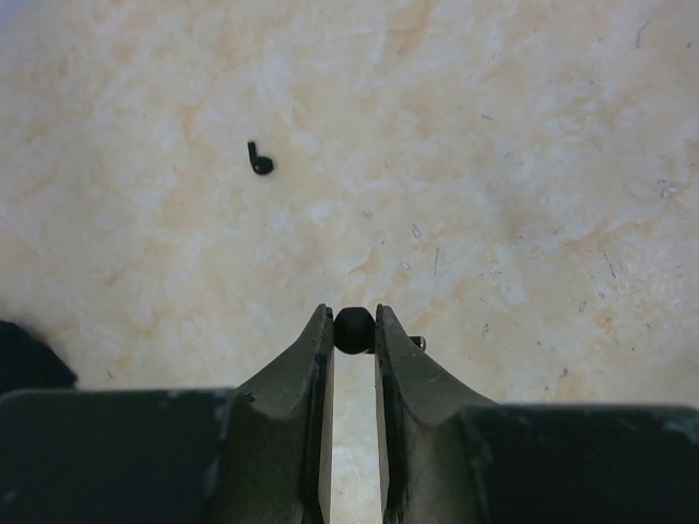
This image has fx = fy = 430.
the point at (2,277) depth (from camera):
41.4 cm
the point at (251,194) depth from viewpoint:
33.9 cm
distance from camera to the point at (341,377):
30.6 cm
